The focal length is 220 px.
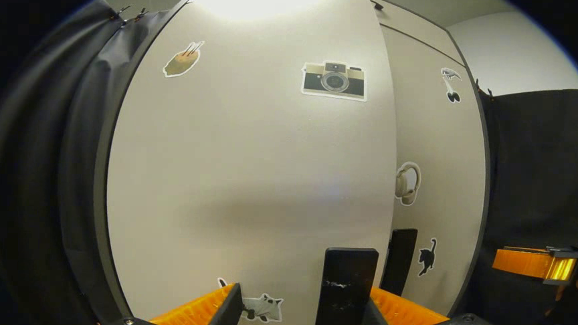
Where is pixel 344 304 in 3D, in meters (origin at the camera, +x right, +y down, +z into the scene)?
(0.036, 0.102, 0.105)

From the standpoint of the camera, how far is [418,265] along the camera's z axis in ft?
0.627

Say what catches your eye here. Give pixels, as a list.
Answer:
- shoe cabinet [413, 23]

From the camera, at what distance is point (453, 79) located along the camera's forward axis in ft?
0.820

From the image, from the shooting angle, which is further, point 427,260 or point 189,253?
point 427,260

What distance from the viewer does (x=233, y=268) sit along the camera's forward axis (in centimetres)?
12.8

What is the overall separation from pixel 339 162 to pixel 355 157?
1.2 centimetres

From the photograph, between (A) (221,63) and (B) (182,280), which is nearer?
(B) (182,280)

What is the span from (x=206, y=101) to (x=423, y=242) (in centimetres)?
27.3

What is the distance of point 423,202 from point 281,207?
17.2 centimetres

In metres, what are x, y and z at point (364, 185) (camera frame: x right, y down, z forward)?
(0.051, 0.017, 0.136)

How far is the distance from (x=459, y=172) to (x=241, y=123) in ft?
0.890

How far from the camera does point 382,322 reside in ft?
0.228

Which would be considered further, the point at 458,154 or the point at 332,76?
the point at 458,154

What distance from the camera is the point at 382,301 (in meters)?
0.095

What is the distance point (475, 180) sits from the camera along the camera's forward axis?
22.0cm

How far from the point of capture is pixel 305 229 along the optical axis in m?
0.132

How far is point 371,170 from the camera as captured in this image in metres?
0.138
